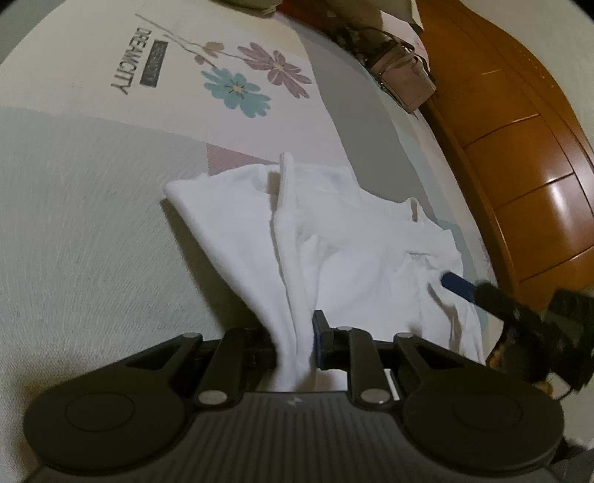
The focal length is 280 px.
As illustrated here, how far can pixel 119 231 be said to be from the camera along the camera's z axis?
0.112 m

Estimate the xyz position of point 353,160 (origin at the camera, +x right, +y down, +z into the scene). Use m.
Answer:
(0.068, -0.101, 0.302)

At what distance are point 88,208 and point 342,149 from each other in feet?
0.866

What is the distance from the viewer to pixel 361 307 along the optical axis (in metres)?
0.177

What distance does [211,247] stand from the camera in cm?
12.8

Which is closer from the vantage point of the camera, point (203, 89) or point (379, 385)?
point (379, 385)

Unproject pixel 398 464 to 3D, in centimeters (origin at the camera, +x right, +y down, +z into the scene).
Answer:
(2.0, 4.1, 3.8)

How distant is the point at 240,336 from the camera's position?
0.097 m

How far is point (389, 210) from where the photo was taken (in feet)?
0.956

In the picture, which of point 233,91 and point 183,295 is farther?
point 233,91

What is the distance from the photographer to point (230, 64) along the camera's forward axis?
0.228m

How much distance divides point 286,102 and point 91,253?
24.1cm

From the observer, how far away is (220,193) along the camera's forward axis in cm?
14.9

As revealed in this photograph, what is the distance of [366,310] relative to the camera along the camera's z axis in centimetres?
17.9

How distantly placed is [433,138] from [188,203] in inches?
37.75

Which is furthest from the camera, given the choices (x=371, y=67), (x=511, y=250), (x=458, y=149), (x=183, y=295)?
(x=458, y=149)

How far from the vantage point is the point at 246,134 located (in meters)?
0.201

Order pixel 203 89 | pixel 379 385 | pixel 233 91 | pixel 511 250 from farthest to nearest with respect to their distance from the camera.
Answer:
pixel 511 250 → pixel 233 91 → pixel 203 89 → pixel 379 385

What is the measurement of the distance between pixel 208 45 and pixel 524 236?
3.192ft

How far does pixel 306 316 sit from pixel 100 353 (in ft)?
0.315

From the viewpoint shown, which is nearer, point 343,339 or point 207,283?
point 343,339

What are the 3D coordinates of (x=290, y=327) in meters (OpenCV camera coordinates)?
(-0.001, 0.036, 0.125)

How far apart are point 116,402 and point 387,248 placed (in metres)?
0.220
